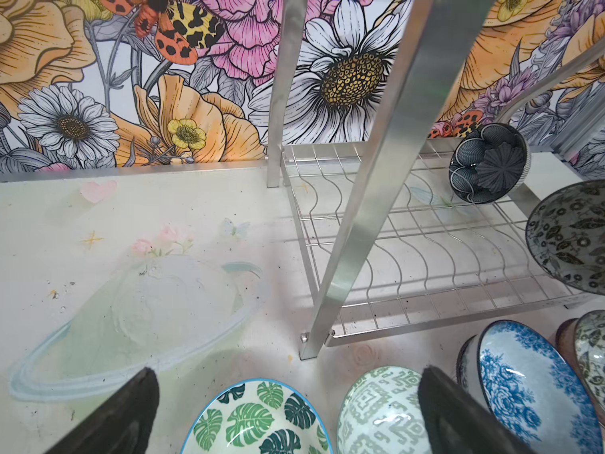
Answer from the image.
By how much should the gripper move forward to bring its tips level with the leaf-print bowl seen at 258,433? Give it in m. 0.089 m forward.
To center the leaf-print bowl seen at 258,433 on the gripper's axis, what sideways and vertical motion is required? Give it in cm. You'd move 2.8 cm left and 18.9 cm down.
